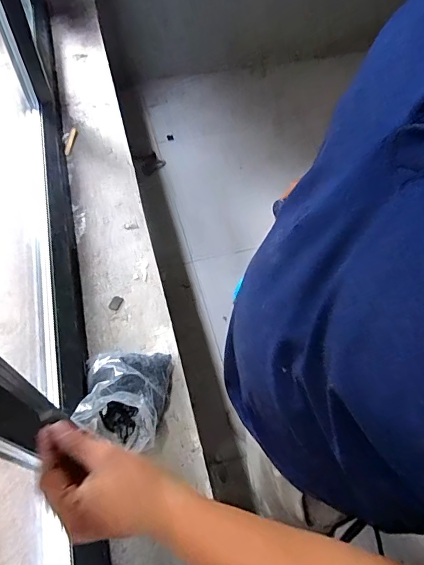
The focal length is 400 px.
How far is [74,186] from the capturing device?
1096mm

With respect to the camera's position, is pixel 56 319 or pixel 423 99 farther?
pixel 56 319

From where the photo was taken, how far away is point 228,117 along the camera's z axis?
7.364ft

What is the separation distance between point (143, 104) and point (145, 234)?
4.540 feet

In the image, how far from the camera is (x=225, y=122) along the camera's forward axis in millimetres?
2228

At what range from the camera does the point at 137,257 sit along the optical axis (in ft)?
3.263

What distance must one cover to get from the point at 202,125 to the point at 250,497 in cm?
181.0

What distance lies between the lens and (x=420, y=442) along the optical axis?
7.90 inches

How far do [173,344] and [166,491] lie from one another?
51.3cm

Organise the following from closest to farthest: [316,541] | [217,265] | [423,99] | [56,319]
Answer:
[423,99], [316,541], [56,319], [217,265]

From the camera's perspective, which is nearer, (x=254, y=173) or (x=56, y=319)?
(x=56, y=319)

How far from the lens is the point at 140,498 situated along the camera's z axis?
352mm

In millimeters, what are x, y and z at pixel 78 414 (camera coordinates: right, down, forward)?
(-230, 228, 695)

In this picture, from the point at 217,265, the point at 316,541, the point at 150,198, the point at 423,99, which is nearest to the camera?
the point at 423,99

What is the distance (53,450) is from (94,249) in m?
0.690

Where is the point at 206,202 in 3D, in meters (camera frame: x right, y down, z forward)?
(-0.033, -0.436, 2.165)

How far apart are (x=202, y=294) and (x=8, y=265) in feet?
3.985

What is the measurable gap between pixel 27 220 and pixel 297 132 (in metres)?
1.623

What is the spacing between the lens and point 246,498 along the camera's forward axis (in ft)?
5.031

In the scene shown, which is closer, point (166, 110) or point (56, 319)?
point (56, 319)

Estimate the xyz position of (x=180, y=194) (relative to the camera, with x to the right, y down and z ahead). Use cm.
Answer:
(-17.1, -47.2, 213.2)

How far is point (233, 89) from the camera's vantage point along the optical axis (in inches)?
89.93

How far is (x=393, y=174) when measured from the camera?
22.2 centimetres
